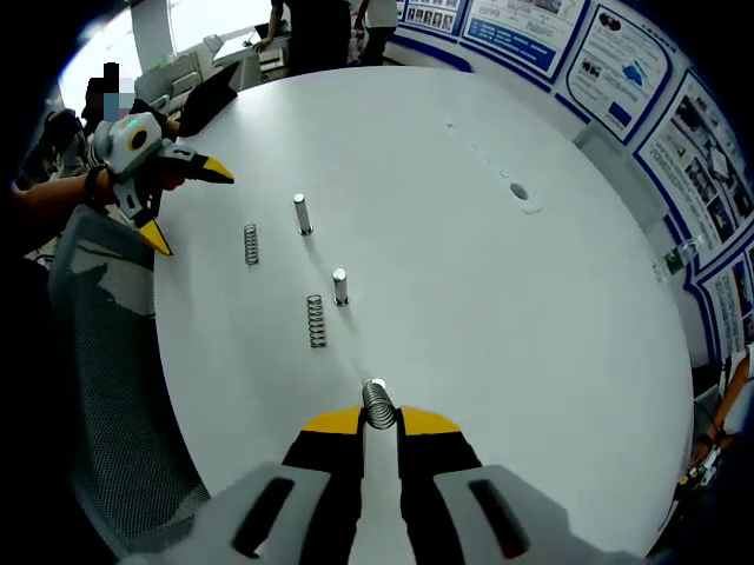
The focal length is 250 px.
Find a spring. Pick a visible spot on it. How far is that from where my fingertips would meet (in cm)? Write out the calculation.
Where the fingertips would meet: pixel (389, 405), depth ≈ 12.5 cm
Spring: pixel (315, 312), depth ≈ 25.0 cm
Ahead = object depth − fingertip depth = 25.0 − 12.5 = 12.5 cm
Right of the fingertips ≈ -7.2 cm
Down from the fingertips ≈ -4.0 cm
Straight-line distance = √(ahead² + right² + down²) = √(12.5² + (-7.2)² + (-4.0)²) = 15.0 cm
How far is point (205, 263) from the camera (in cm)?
25.7
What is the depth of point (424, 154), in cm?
37.5
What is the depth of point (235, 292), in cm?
24.8
